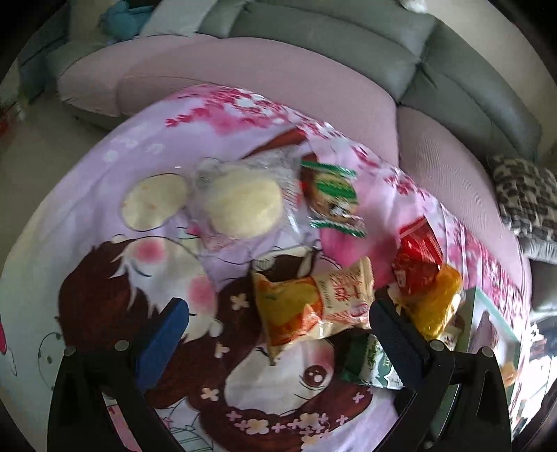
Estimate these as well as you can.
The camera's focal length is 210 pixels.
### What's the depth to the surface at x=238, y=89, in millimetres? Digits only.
285

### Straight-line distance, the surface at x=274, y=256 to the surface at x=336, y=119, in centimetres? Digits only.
29.8

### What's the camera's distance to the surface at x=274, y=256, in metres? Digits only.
0.172

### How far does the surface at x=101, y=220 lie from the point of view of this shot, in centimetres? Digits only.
14.3

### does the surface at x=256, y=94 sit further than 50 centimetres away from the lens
nope

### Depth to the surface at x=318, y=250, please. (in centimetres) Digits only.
18.5

